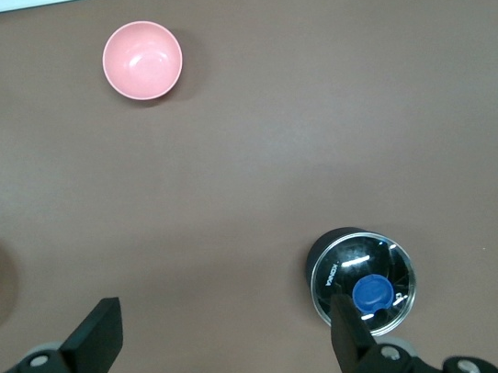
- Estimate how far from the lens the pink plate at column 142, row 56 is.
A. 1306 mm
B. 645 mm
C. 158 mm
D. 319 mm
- B
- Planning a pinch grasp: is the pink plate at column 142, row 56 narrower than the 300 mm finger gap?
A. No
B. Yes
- B
